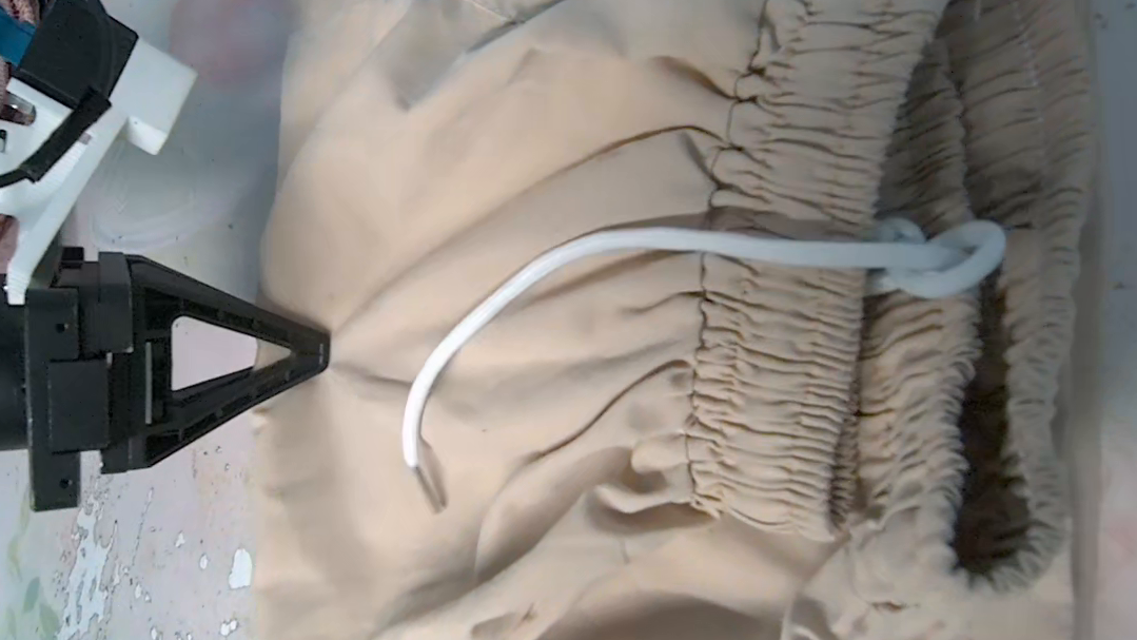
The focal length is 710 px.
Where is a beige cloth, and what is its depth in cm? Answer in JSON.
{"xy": [744, 467], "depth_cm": 15.7}
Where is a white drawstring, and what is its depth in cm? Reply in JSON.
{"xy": [934, 270], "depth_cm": 14.1}
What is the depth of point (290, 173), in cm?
26.5
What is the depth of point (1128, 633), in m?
0.157
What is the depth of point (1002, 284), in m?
0.151
